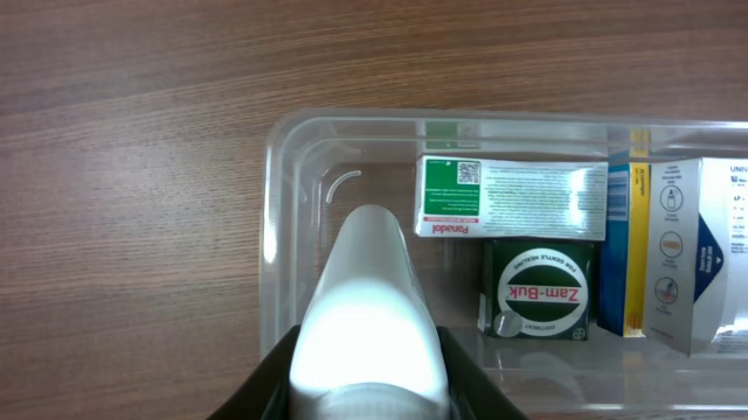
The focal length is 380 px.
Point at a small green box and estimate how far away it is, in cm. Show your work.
Pixel: (535, 272)
Edges: (483, 287), (588, 292)
Size in pixels = sqrt((588 - 483)^2 + (292 - 287)^2) = 105 px
Physical size ≈ 6.4 cm
Depth = focal length * physical size / size in pixels = 380 * 6.4 / 105 = 23.2 cm
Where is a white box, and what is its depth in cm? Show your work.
Pixel: (697, 257)
Edges: (695, 159), (695, 352)
Size in pixels = 352 - 159 = 193 px
Physical size ≈ 10.4 cm
Depth = focal length * physical size / size in pixels = 380 * 10.4 / 193 = 20.5 cm
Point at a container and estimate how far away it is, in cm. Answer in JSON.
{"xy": [344, 152], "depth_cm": 25.9}
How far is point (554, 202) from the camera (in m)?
0.24
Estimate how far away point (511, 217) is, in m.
0.23
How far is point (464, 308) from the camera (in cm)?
26.6
